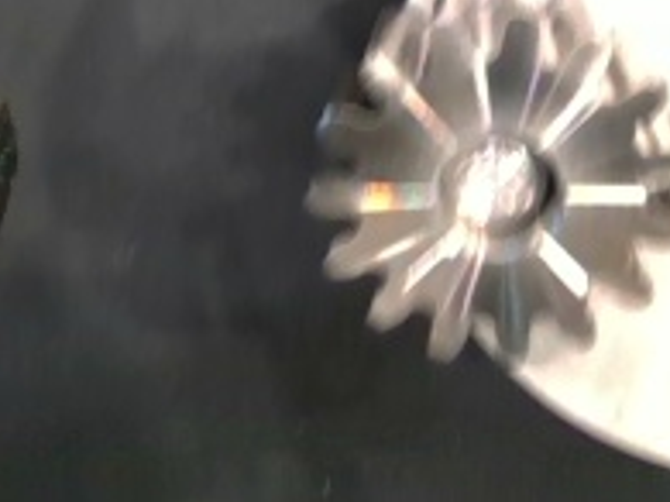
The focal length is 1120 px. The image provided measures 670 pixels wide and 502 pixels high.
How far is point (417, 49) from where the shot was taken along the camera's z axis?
0.146m

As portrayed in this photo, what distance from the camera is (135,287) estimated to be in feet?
0.675

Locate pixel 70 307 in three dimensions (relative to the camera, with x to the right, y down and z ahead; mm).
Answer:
(-49, 10, 209)

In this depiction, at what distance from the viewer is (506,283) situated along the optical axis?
0.149 metres

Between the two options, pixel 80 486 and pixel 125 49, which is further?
pixel 80 486

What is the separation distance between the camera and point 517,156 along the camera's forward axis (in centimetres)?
14.6

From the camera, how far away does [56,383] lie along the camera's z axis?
8.52 inches

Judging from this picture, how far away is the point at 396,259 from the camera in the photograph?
0.495 feet

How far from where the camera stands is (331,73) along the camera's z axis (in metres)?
0.185

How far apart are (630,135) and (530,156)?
13 mm

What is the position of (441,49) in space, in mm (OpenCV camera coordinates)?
(14, -27, 145)

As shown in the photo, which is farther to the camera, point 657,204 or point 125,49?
point 125,49

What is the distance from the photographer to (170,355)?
211 millimetres

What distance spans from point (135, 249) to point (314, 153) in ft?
0.125

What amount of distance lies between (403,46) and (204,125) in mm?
54

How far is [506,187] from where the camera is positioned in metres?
0.147

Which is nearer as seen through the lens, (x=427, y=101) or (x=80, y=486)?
(x=427, y=101)

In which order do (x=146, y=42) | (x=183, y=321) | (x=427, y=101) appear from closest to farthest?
1. (x=427, y=101)
2. (x=146, y=42)
3. (x=183, y=321)

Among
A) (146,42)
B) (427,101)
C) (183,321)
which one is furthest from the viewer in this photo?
(183,321)

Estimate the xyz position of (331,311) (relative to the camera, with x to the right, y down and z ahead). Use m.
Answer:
(-0.001, 0.011, 0.203)

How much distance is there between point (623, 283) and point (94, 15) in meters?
0.097

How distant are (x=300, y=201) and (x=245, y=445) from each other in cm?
5.2

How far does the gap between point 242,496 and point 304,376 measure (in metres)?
0.030
